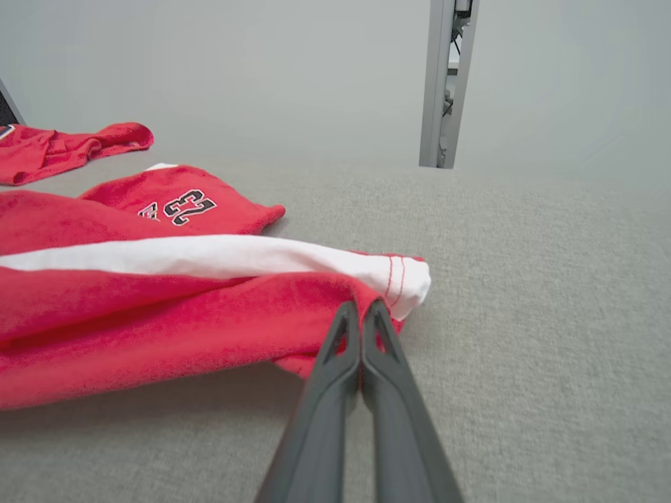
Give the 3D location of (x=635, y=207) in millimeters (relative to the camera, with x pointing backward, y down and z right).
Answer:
(-276, -38, 254)

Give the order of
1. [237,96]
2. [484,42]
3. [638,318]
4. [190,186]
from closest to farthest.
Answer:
[638,318] → [190,186] → [484,42] → [237,96]

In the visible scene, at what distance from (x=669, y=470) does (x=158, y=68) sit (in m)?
0.845

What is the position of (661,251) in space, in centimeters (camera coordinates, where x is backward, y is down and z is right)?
(-22.0, 0.0, 22.3)

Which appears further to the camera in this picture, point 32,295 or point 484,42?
point 484,42

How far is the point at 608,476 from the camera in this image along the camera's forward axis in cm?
11.8

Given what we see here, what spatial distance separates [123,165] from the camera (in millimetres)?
414

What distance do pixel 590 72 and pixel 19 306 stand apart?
672 mm

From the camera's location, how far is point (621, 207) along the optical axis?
0.276 metres

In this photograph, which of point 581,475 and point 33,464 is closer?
point 581,475

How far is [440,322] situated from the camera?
0.583 ft

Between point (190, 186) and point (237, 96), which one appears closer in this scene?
point (190, 186)

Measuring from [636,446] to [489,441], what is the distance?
57 mm

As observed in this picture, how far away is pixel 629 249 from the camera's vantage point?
0.733 ft

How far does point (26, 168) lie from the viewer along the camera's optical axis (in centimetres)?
40.5

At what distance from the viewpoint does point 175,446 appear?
0.465 ft

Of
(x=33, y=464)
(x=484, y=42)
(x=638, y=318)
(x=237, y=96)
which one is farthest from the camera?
(x=237, y=96)

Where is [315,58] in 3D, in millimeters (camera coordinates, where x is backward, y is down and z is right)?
(-582, -324, -33)

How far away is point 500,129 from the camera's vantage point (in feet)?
1.886

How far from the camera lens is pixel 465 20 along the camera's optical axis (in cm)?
50.0

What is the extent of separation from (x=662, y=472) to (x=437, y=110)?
1.880ft

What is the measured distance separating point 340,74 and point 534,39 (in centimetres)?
30.0

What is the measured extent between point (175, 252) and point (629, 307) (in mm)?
235
